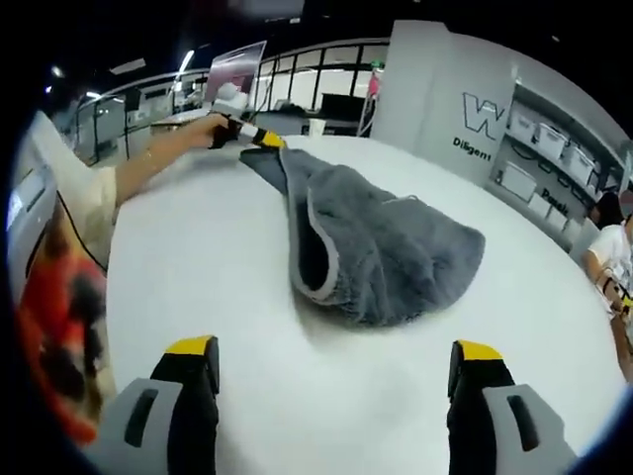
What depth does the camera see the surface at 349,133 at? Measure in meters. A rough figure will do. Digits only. 2.60
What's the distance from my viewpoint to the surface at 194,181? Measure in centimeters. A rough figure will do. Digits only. 34
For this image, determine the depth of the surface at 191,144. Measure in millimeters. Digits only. 330
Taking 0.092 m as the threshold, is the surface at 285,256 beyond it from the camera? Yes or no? Yes.
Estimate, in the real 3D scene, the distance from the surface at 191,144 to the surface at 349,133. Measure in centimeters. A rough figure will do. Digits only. 272
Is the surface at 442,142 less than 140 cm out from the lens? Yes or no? No.
